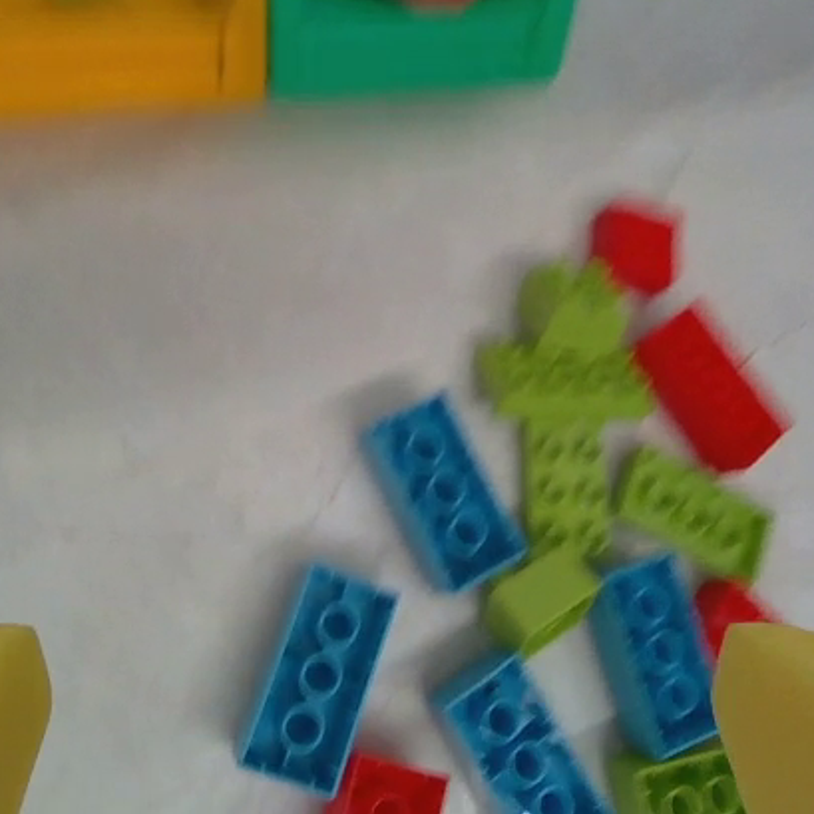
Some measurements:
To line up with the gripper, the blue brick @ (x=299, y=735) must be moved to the right in this image.
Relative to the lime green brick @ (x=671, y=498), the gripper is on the left.
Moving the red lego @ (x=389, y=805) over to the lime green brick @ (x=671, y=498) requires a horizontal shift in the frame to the right.
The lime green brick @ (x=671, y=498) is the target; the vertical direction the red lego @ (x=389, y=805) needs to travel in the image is up.
